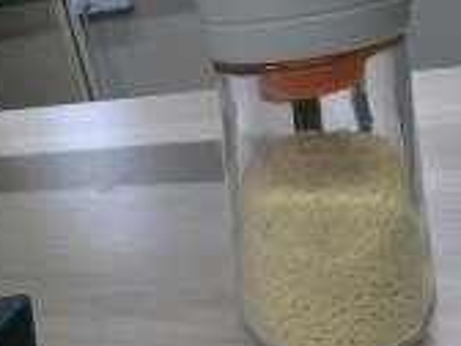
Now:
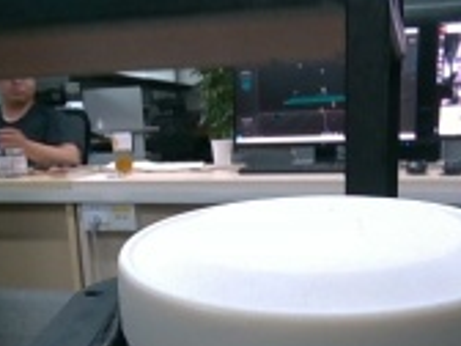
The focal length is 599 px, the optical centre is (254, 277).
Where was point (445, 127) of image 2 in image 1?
out of view
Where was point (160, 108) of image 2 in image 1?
out of view
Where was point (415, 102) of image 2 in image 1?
out of view
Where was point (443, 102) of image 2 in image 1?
out of view
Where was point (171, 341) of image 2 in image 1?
out of view
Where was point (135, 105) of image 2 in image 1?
out of view
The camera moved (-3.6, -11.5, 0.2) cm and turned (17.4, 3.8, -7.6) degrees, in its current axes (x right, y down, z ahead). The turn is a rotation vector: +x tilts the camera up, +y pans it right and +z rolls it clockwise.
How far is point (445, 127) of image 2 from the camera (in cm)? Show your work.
Match in image 1: out of view, so can't triangulate
Depth ≈ 183.5 cm
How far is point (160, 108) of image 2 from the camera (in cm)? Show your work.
Match in image 1: out of view, so can't triangulate
Depth ≈ 552.9 cm
